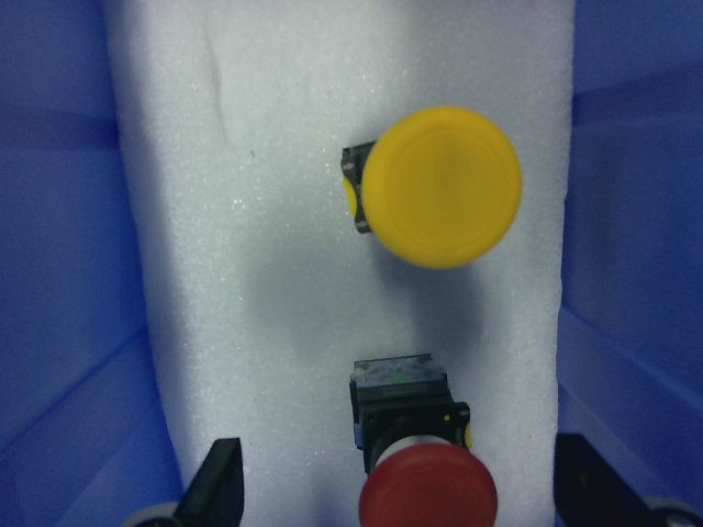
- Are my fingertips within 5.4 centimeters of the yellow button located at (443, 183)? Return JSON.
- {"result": false}
